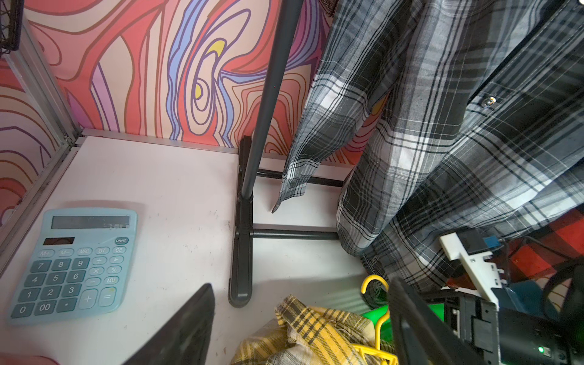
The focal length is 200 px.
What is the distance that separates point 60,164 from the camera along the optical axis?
1.386 ft

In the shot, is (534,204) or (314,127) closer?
(534,204)

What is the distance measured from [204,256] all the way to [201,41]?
1.290 feet

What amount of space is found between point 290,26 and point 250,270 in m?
0.353

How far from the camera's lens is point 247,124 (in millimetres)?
559

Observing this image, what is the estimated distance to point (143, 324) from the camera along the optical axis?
304 millimetres

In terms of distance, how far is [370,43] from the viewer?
273 mm

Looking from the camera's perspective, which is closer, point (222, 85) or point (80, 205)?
point (80, 205)

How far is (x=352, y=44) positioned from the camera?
0.263m

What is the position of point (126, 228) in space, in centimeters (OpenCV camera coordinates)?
(-28.1, 7.7, 34.3)

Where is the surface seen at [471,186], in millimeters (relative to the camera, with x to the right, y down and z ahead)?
(233, 8, 267)

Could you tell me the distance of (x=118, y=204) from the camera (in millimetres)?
391

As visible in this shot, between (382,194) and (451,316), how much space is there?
6.34 inches

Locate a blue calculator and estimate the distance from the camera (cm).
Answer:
(73, 266), 30.0 cm

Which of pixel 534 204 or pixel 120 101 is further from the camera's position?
pixel 120 101

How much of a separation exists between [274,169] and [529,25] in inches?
19.41

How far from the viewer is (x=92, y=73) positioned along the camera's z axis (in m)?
0.401

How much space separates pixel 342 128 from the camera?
373mm
